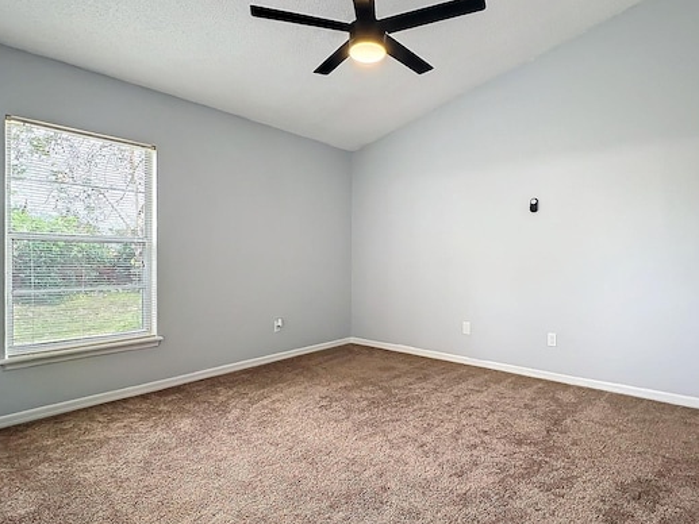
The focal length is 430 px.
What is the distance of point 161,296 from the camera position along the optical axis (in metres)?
3.69

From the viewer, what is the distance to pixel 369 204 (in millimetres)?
5569

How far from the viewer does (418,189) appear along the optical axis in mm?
5126

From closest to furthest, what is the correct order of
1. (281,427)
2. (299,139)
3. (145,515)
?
(145,515) → (281,427) → (299,139)

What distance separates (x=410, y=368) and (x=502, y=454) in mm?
1953

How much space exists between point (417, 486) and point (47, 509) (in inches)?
68.5

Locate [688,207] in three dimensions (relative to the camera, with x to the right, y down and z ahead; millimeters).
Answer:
(2667, -433, 3574)

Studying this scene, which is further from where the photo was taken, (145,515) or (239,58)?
(239,58)

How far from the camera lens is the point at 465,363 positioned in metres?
4.70

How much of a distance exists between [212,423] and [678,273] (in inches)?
149

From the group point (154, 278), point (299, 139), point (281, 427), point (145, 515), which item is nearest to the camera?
point (145, 515)

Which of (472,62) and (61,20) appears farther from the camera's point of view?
(472,62)

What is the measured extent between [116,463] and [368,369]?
260cm

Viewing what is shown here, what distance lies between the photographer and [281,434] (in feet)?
9.23

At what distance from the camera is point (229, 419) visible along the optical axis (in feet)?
9.99

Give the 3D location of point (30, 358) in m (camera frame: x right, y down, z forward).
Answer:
(-2.22, 0.67, 2.86)

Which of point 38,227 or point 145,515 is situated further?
point 38,227

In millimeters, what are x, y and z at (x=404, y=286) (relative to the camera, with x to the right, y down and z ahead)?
(653, 301, 5234)

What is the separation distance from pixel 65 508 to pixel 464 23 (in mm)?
4084

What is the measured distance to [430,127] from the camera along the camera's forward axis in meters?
5.02

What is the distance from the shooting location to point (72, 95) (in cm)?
311

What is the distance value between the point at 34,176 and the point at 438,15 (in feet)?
9.45

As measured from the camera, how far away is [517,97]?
14.5 ft
